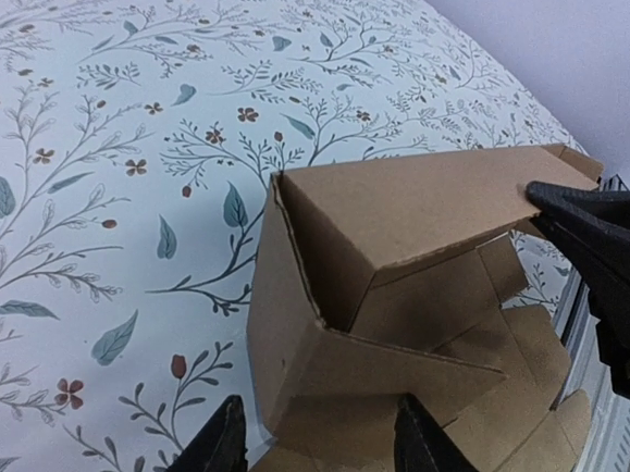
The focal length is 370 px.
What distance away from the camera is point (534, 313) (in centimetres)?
25.6

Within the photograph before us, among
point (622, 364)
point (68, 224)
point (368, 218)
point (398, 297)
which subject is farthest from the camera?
point (398, 297)

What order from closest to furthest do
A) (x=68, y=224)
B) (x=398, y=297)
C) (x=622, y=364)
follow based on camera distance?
(x=622, y=364) → (x=68, y=224) → (x=398, y=297)

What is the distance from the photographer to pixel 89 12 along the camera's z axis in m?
0.263

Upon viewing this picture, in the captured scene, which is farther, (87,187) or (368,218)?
(87,187)

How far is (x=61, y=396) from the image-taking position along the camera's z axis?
0.424ft

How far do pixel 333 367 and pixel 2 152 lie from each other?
0.231 meters

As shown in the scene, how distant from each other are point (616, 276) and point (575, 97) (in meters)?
0.611

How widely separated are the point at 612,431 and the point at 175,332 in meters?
0.355

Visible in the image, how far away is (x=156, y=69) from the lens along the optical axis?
25.2 centimetres

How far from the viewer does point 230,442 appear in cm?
7.6

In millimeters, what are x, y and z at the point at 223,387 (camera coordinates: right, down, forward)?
(-43, 71, 161)

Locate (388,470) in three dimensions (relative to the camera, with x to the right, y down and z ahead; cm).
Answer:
(3.7, 11.9, 16.0)

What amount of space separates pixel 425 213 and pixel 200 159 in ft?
0.535

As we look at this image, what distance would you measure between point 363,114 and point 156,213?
0.649 ft

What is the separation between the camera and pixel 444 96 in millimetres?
390

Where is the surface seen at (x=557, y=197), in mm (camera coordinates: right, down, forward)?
(95, -14, 124)

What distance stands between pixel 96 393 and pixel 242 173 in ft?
0.502

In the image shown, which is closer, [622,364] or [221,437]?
[221,437]

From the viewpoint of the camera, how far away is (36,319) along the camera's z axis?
0.141 m

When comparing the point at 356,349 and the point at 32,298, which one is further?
the point at 32,298

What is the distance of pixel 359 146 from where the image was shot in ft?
0.930

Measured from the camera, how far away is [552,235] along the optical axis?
0.408 feet
